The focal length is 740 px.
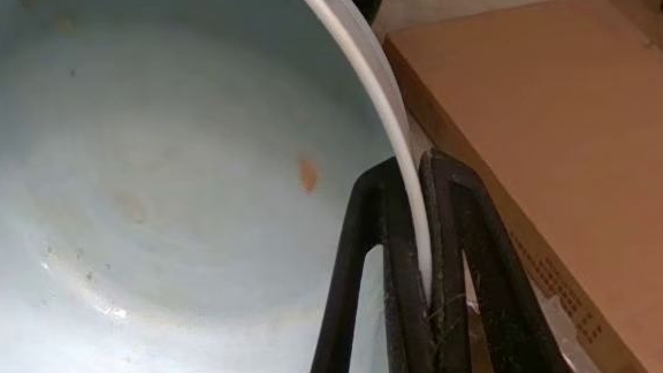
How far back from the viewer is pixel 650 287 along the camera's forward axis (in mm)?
911

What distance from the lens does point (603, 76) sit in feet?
3.829

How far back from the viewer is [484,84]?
111.6 centimetres

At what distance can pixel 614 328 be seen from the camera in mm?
867

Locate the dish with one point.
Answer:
[54, 172]

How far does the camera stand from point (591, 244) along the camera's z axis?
37.25 inches

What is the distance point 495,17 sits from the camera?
122.0 centimetres

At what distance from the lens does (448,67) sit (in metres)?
1.128
